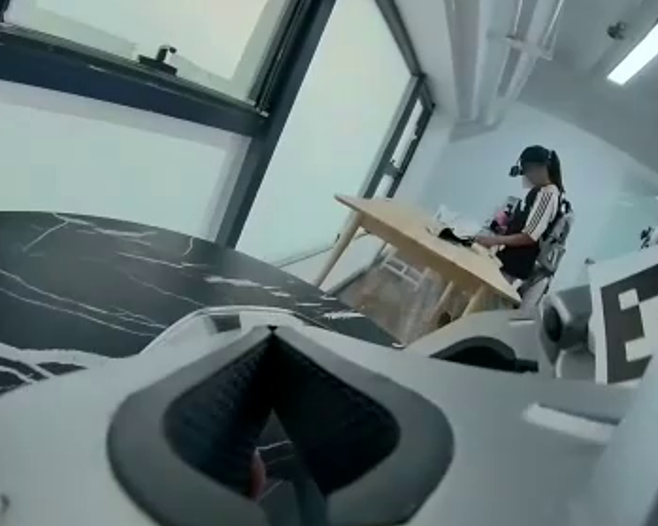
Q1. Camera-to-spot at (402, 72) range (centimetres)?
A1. Looking through the camera, the spot at (402, 72) is about 187.2 centimeters away.

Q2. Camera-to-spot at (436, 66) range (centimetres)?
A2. Looking through the camera, the spot at (436, 66) is about 184.2 centimeters away.

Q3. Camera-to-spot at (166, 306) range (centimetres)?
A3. Looking through the camera, the spot at (166, 306) is about 28.2 centimeters away.

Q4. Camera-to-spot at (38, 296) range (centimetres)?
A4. Looking through the camera, the spot at (38, 296) is about 18.7 centimeters away.

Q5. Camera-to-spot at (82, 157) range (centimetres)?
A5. Looking through the camera, the spot at (82, 157) is about 50.0 centimeters away.

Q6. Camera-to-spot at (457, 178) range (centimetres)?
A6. Looking through the camera, the spot at (457, 178) is about 351.9 centimeters away.

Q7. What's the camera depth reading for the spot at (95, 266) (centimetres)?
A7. The spot at (95, 266) has a depth from the camera of 25.9 centimeters.

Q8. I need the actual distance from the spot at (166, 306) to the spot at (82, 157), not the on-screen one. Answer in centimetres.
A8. The distance from the spot at (166, 306) to the spot at (82, 157) is 56.5 centimeters.

